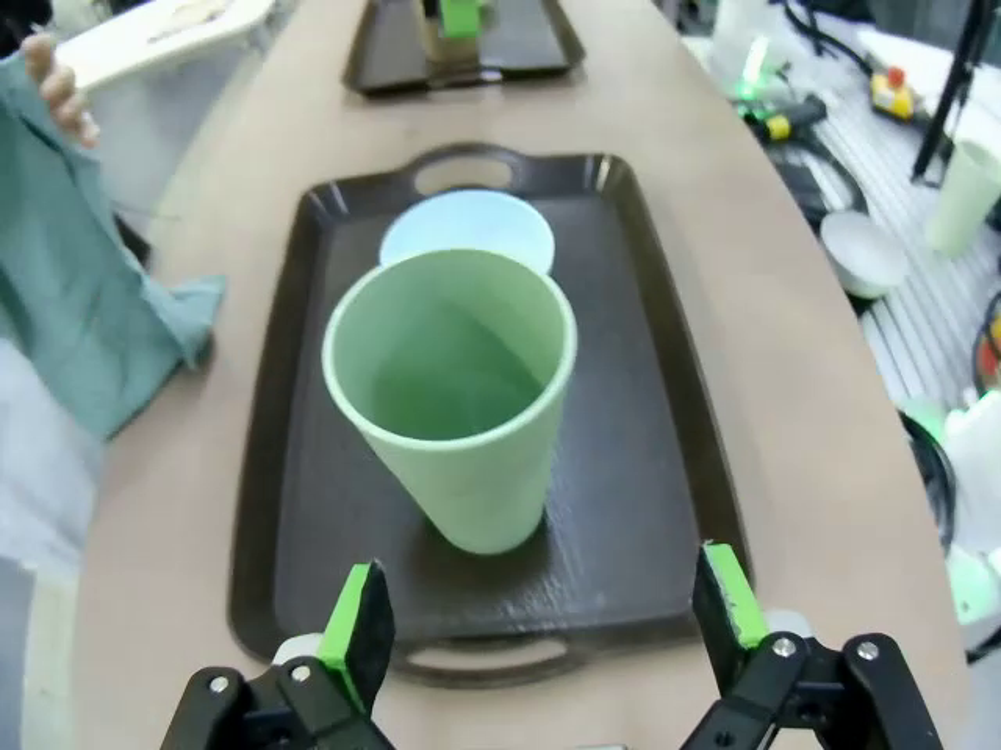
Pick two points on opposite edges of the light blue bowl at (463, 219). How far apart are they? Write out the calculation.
Actual size ≈ 10.9 cm
Edges: (393, 225), (551, 234)
Size in the image = √((551 − 393)² + (234 − 225)²) = 158 px
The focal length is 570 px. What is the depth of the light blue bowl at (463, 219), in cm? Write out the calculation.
Distance from the camera = focal length × actual size / size in the image = 570 × 10.9 / 158 = 39.3 cm
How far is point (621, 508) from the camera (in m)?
0.319
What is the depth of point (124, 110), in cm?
246.3
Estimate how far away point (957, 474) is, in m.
0.405
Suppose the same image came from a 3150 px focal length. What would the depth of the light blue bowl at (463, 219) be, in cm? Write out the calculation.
Distance from the camera = focal length × actual size / size in the image = 3150 × 10.9 / 158 = 217.3 cm
